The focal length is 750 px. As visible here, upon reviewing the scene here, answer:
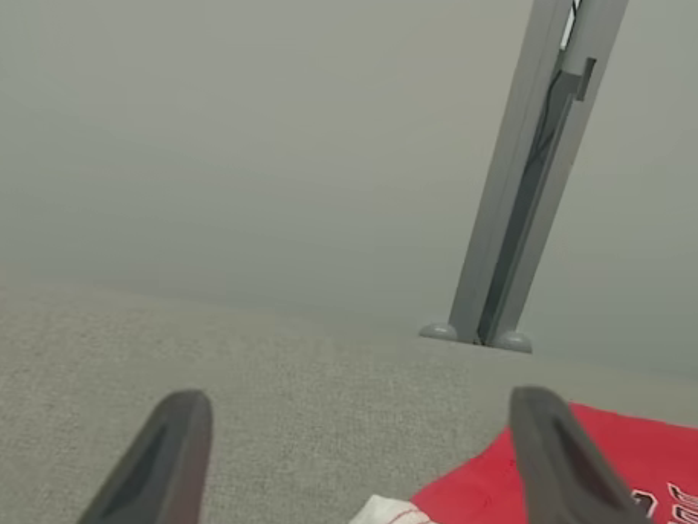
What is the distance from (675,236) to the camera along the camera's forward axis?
669 millimetres

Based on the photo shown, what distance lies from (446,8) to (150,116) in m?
0.253

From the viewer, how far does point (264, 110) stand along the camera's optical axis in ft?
2.086

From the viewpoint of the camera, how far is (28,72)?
0.630m

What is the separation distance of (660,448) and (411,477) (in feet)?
0.348

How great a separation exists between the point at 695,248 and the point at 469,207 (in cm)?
21.1

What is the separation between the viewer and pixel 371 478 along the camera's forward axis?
0.282m

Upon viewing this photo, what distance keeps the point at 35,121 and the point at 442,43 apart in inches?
13.32

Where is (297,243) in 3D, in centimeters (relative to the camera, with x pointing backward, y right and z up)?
(-67.6, -4.6, 1.5)

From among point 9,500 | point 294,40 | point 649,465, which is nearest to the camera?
point 9,500

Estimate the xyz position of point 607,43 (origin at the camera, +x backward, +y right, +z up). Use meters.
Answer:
(-0.616, 0.206, 0.173)

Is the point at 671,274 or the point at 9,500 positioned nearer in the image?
the point at 9,500

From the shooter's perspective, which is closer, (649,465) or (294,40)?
(649,465)

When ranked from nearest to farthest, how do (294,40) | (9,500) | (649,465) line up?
(9,500)
(649,465)
(294,40)

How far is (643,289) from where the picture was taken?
68.9 cm

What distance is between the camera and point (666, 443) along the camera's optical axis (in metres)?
0.302

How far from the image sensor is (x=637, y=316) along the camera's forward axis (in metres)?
0.699

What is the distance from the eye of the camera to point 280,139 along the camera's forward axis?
644 millimetres

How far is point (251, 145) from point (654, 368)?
1.425 ft

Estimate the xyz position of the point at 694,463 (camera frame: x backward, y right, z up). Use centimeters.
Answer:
(-29.0, 13.9, -8.1)

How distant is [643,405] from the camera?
1.265ft

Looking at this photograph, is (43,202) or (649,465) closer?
(649,465)

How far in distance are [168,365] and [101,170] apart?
36.3 cm
